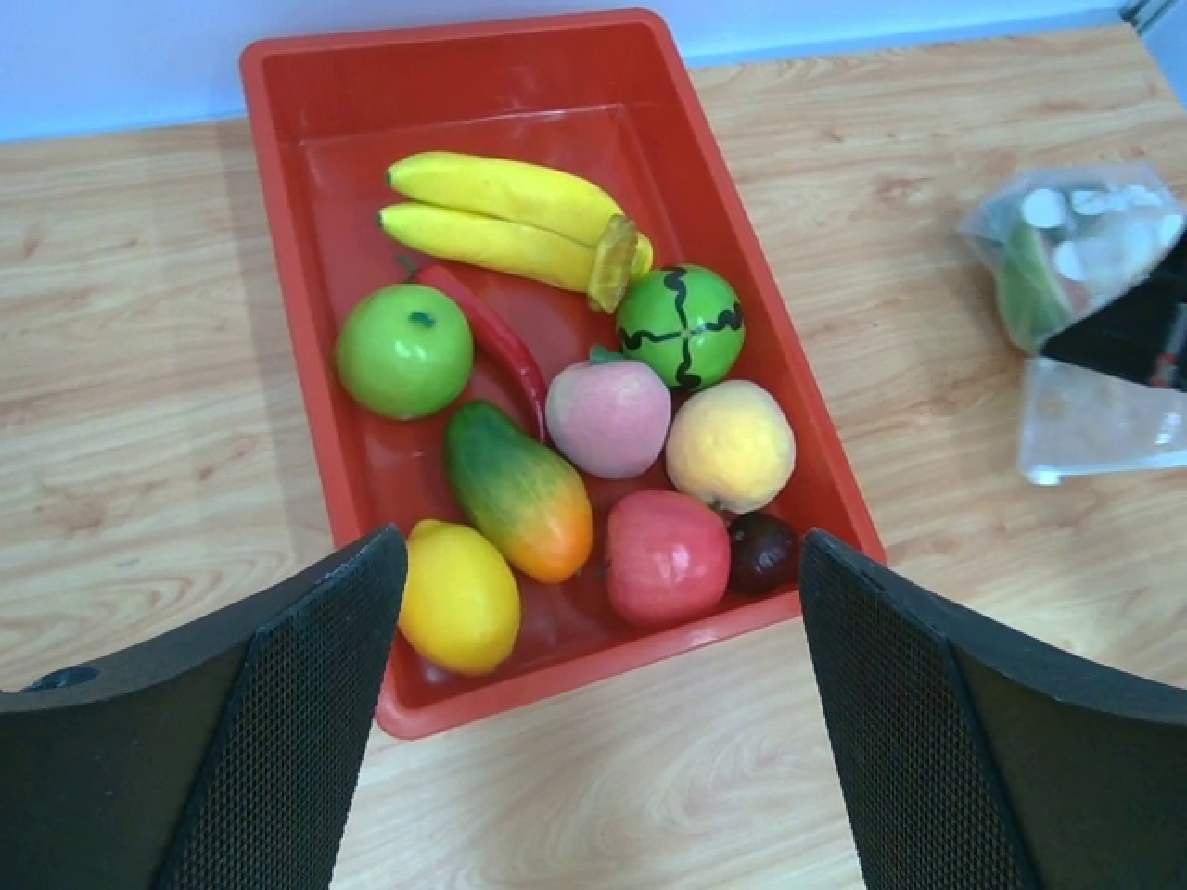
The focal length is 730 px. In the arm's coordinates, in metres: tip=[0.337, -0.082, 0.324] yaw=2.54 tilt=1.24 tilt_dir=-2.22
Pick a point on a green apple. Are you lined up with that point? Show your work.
Green apple: pixel (405, 342)
Going straight down, the gripper lands at: (528, 664)
Error right in the image ~ -0.081 m
Error up in the image ~ 0.169 m
Image right, in the arm's axes = (cos(yaw), sin(yaw)) = (cos(2.54), sin(2.54)) = (-0.824, 0.566)
Image up, in the arm's axes = (-sin(yaw), cos(yaw)) = (-0.566, -0.824)
Move = error right * image right + error up * image up = -0.081 * (-0.824, 0.566) + 0.169 * (-0.566, -0.824) = (-0.029, -0.185) m
Target = tip + move = (0.337, -0.082) + (-0.029, -0.185) = (0.308, -0.267) m
Length of the move = sqrt((-0.029)**2 + (-0.185)**2) = 0.187 m
Lined up (within 0.02 m)? 0.187 >= 0.02, so no
